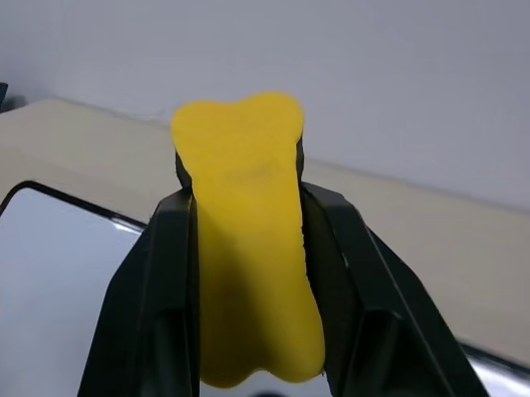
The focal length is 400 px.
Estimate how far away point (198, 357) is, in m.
0.068
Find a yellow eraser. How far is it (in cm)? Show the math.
Pixel: (235, 146)
Opposite edges: (235, 104), (259, 369)
Size in the image = √((259 − 235)² + (369 − 104)²) = 266 px
Real size ≈ 6.4 cm
Distance = focal length × real size / size in the image = 400 × 6.4 / 266 = 9.6 cm
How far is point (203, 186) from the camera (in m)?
0.090
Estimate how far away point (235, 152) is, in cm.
9.5
